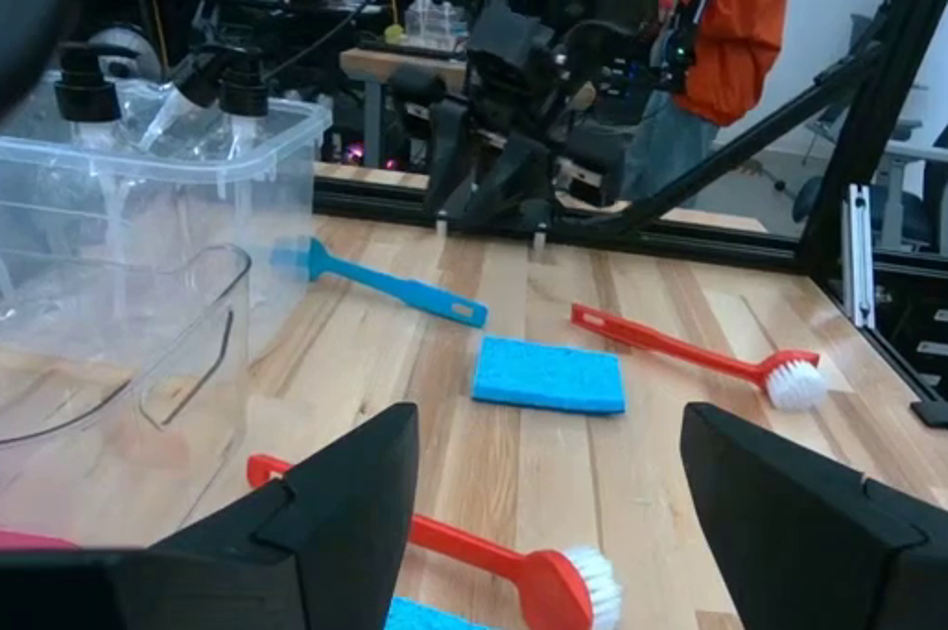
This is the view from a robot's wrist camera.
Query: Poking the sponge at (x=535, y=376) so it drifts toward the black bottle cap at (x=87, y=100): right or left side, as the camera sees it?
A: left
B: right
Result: B: right
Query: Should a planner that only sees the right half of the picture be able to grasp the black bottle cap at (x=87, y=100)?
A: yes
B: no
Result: B: no
